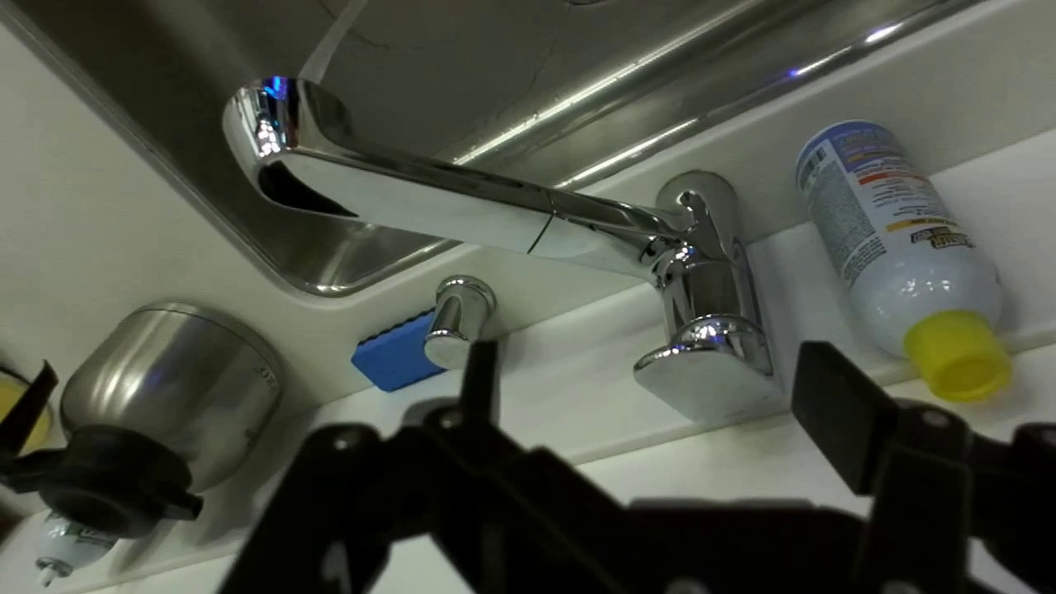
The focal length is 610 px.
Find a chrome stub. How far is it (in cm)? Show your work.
Pixel: (459, 322)
Endpoints: (435, 364), (476, 278)
Size in pixels = sqrt((476 - 435)**2 + (364 - 278)**2) = 95 px
Physical size ~ 8.1 cm
Depth = focal length * physical size / size in pixels = 610 * 8.1 / 95 = 52.0 cm
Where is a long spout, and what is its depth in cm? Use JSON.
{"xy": [461, 193], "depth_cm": 29.2}
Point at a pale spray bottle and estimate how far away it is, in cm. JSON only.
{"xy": [900, 223], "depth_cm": 30.6}
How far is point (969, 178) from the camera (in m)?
0.385
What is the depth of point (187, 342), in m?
0.553
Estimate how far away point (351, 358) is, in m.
0.593
